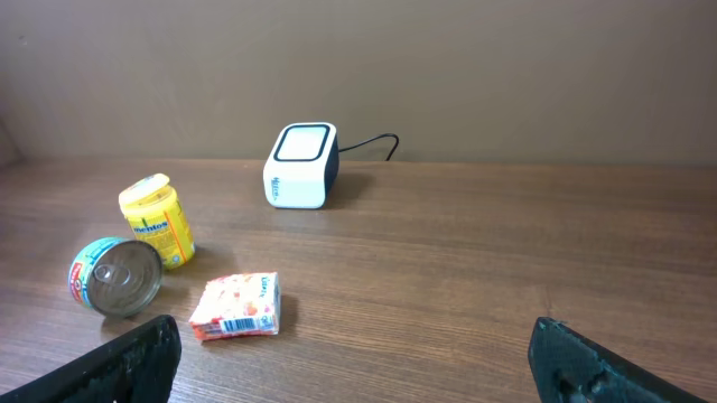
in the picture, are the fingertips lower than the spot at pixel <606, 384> no
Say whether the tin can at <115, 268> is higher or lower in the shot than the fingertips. higher
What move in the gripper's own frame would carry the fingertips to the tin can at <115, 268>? left: 225 mm, down: 126 mm, forward: 207 mm
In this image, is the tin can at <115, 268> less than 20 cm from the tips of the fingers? no
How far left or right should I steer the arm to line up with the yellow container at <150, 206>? left: 218 mm
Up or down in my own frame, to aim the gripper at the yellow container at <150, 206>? down
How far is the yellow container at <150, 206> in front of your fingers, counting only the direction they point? roughly 271 mm
